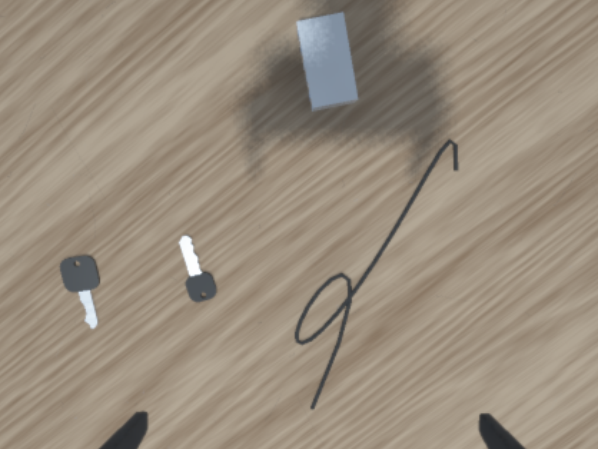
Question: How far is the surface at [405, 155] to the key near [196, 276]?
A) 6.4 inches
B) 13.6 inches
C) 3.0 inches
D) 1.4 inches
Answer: A

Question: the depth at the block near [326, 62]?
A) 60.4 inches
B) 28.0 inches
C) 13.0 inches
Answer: C

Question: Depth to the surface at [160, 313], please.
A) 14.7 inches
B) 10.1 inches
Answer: A

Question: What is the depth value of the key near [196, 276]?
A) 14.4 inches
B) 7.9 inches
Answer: A

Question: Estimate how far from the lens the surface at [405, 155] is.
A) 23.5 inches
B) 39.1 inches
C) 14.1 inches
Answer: C

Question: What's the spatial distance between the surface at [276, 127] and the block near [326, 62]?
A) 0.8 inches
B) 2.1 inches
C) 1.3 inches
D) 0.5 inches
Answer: B

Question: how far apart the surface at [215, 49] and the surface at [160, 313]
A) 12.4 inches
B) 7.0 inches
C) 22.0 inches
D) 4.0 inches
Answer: B

